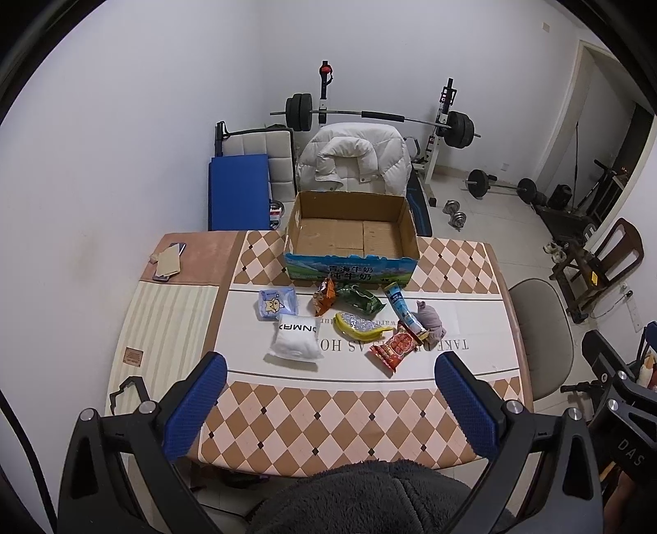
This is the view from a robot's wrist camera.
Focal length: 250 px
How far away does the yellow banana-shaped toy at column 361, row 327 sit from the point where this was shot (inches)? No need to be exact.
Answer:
About 22 inches.
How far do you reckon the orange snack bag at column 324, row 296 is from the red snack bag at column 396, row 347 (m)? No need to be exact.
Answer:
Approximately 0.20 meters.
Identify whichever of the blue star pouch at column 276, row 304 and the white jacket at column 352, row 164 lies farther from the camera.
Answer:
The white jacket is further away.
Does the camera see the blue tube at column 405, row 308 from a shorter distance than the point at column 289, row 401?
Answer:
No
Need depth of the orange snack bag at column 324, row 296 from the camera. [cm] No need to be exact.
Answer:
58 centimeters from the camera.
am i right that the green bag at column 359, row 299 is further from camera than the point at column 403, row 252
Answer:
No
